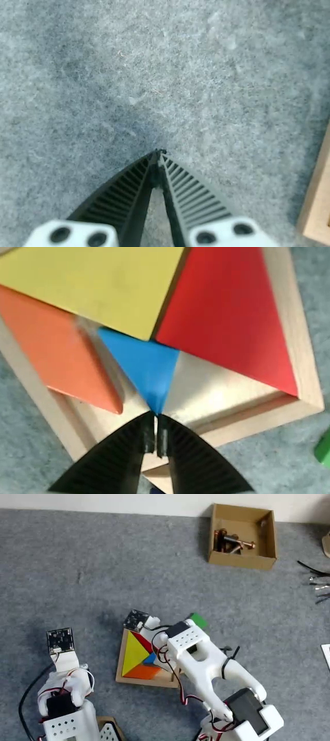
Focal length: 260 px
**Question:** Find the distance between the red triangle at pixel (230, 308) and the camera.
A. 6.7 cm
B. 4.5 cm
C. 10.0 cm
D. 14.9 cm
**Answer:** C. 10.0 cm

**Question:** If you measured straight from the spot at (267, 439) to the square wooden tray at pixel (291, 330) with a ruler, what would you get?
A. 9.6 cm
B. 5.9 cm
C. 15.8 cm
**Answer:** B. 5.9 cm

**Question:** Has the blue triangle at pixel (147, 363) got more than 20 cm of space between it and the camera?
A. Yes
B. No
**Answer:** B. No

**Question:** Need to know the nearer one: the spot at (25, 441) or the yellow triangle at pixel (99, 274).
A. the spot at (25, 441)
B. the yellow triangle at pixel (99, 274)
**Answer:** B. the yellow triangle at pixel (99, 274)

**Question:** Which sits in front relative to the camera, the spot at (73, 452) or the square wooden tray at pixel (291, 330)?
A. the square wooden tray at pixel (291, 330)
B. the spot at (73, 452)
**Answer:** A. the square wooden tray at pixel (291, 330)

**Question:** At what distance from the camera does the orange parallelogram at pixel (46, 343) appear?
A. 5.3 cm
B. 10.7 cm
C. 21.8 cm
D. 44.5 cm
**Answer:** B. 10.7 cm

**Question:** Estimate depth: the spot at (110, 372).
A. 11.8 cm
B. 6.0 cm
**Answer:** A. 11.8 cm

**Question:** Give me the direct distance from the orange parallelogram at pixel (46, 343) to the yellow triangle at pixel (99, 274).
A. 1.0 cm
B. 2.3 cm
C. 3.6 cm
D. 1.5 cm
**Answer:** C. 3.6 cm

